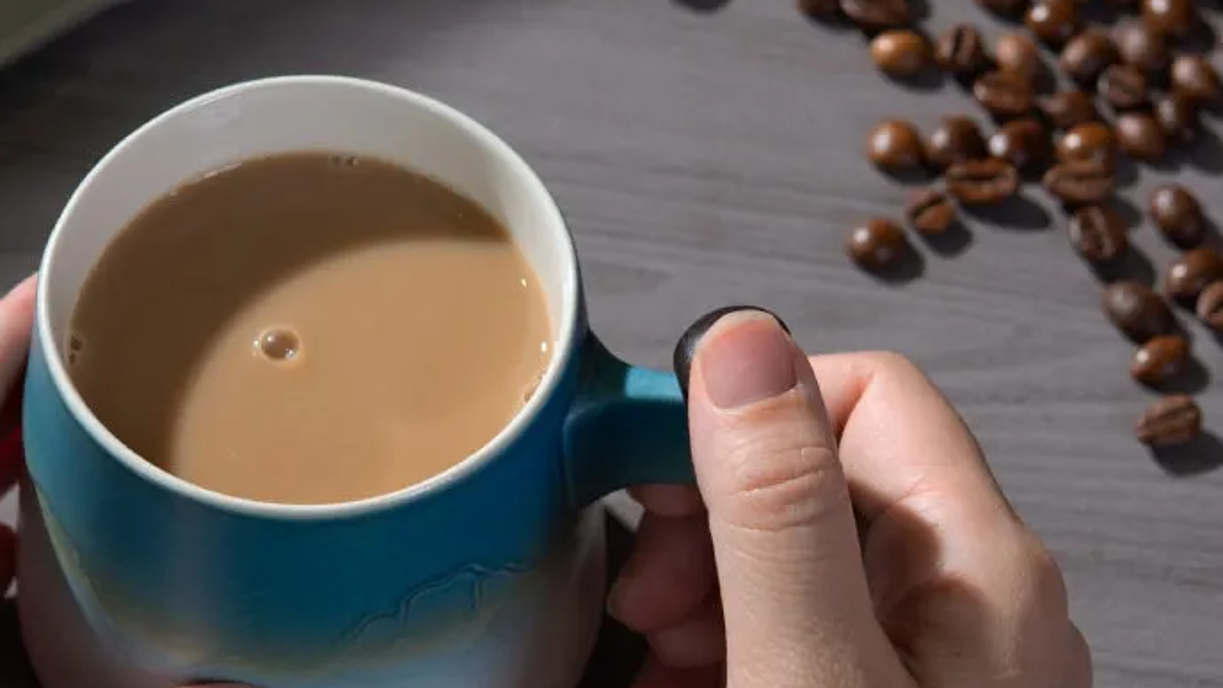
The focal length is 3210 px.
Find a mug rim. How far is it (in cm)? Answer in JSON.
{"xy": [342, 505], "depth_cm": 41.3}
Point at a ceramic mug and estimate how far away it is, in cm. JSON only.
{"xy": [349, 580], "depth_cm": 42.1}
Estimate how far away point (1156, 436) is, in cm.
52.9
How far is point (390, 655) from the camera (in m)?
0.436
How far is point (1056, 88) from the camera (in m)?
0.565
